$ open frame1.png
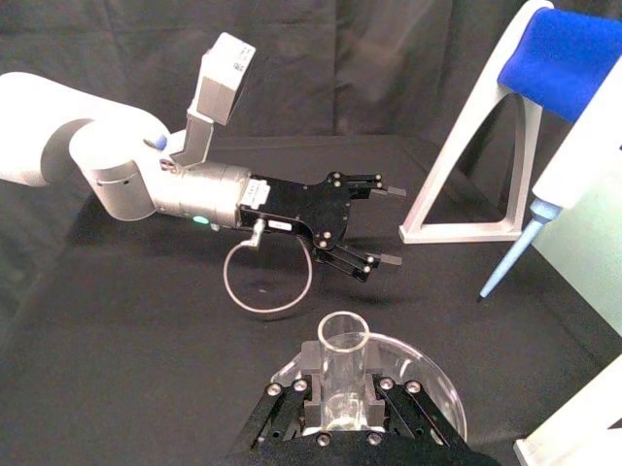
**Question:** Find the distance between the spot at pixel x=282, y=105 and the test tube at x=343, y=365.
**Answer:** ~65.8 cm

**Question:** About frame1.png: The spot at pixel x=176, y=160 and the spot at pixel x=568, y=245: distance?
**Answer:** ~81.3 cm

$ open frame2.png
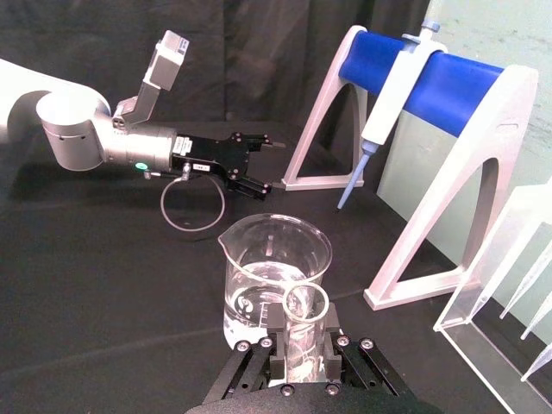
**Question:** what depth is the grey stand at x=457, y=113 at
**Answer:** ~33.3 cm

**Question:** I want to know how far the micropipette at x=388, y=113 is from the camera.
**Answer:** ~38.8 cm

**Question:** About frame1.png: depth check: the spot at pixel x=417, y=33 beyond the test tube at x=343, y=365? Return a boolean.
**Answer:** true

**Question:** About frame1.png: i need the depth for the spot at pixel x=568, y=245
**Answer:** ~79.2 cm

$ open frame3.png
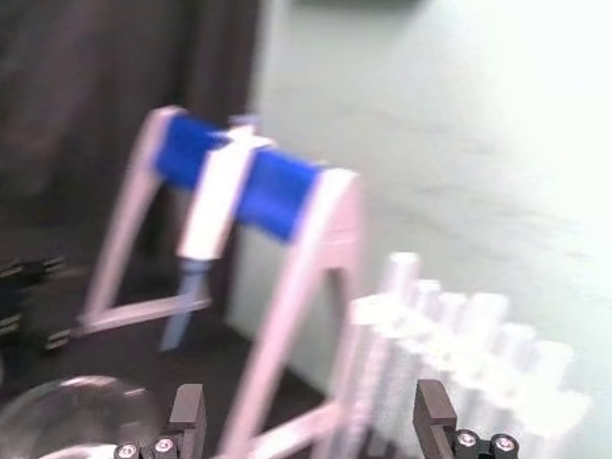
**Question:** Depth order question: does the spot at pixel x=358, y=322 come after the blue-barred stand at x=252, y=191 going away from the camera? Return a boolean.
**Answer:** false

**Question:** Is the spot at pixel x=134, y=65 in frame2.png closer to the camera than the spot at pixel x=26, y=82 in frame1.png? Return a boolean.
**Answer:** false

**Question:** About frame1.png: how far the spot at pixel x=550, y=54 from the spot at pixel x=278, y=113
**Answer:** ~49.7 cm

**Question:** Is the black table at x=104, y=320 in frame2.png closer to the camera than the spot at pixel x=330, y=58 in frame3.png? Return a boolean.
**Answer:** true

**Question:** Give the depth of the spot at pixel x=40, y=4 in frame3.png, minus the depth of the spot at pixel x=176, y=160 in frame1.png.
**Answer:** 44.1 cm

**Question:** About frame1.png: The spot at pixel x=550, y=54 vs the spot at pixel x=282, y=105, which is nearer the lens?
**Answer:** the spot at pixel x=550, y=54

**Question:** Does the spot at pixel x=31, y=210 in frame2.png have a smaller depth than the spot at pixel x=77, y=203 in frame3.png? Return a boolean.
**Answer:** true

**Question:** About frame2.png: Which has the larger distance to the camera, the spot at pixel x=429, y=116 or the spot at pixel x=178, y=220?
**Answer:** the spot at pixel x=178, y=220

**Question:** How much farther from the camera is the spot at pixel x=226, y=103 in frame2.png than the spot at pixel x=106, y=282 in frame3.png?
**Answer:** 23.3 cm

